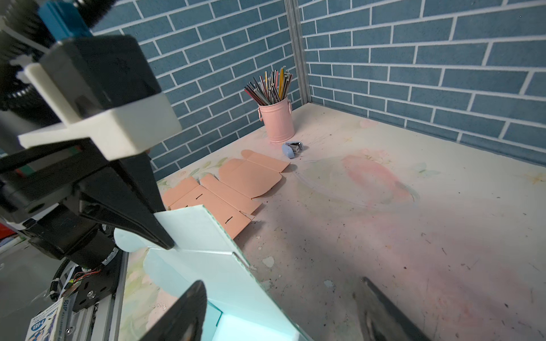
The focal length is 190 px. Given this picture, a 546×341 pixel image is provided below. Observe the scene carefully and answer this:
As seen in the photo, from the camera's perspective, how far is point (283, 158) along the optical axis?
54.3cm

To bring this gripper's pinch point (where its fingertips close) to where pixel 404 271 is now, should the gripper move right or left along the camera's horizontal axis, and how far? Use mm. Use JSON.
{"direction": "right", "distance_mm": 175}

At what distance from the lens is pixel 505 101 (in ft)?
1.158

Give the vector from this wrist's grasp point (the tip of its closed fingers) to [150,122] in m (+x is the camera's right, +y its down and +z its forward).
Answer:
(-0.062, -0.076, 0.001)

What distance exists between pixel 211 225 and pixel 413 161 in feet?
1.446

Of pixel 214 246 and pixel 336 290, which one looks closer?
pixel 214 246

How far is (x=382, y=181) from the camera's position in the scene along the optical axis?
1.287ft

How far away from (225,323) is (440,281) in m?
0.283

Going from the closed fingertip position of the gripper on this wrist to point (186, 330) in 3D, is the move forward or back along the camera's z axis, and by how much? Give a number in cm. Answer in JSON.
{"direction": "back", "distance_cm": 2.0}

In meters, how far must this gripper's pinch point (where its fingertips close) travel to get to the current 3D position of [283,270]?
0.229

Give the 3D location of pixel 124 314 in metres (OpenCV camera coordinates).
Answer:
(-0.258, 0.213, 0.323)

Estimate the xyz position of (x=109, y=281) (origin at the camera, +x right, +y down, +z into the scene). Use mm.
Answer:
(-323, 184, 368)

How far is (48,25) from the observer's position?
0.268 ft

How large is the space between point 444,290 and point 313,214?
20.3 cm

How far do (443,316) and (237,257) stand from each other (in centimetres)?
25.2

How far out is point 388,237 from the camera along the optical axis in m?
0.304

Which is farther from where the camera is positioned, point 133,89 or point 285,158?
point 285,158

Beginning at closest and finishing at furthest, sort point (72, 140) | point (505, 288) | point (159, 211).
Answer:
point (72, 140)
point (159, 211)
point (505, 288)

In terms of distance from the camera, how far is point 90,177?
125 millimetres

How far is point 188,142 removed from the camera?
0.706 m

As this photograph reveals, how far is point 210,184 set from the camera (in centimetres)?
53.5

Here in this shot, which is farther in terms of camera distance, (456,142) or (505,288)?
(456,142)

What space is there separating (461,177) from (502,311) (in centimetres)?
21.7

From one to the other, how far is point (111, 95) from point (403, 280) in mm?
335

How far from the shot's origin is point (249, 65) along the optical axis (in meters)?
0.701

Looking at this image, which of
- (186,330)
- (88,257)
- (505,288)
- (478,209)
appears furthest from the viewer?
(88,257)

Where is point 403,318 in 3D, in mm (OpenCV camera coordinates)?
(44, 46, 68)
